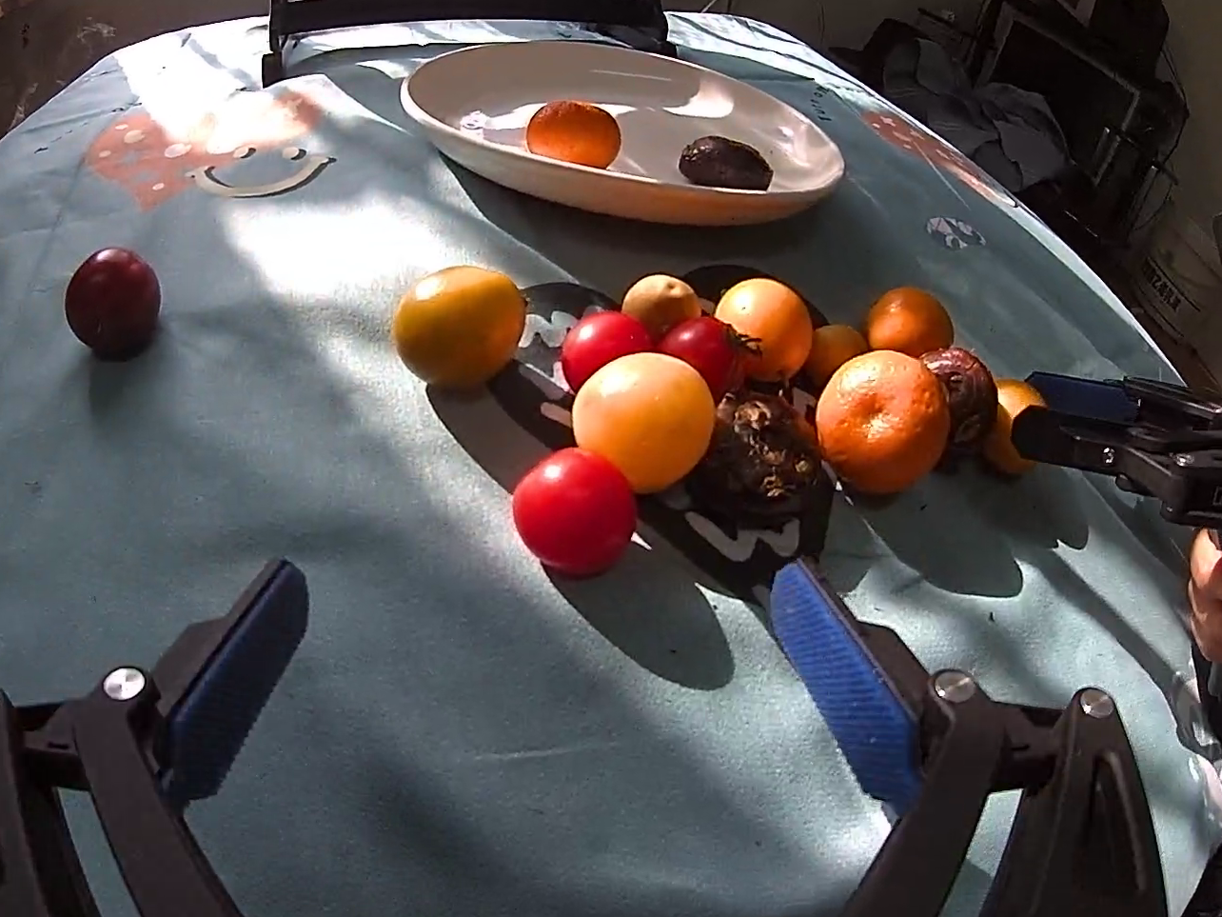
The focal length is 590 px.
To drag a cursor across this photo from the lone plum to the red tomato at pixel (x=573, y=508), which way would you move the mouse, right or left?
right

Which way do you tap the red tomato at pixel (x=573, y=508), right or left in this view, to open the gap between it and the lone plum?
right

